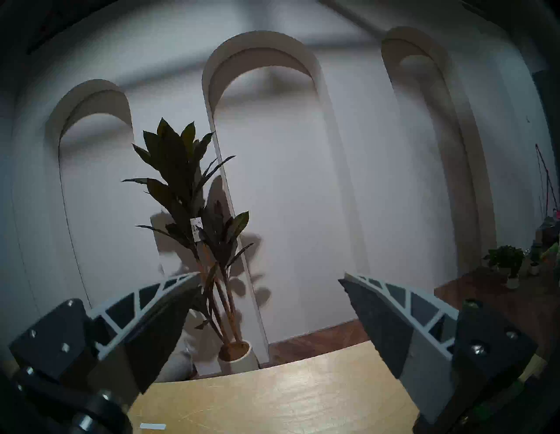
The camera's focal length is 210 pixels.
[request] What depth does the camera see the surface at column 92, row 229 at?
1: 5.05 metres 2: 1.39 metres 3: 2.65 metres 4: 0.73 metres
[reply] 2
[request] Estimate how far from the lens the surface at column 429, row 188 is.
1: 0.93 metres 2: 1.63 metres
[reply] 2
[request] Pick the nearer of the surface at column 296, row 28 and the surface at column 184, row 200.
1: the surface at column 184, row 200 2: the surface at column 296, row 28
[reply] 1
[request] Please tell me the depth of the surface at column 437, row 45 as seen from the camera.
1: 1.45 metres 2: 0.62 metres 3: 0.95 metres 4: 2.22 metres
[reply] 1
